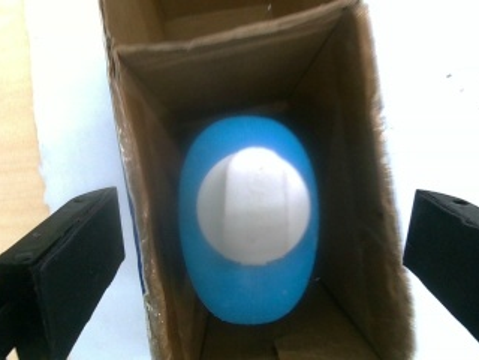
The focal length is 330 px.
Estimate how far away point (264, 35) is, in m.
0.12
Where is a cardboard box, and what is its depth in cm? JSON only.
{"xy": [213, 59], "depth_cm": 14.0}
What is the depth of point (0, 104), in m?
0.31
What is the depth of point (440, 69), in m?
0.28
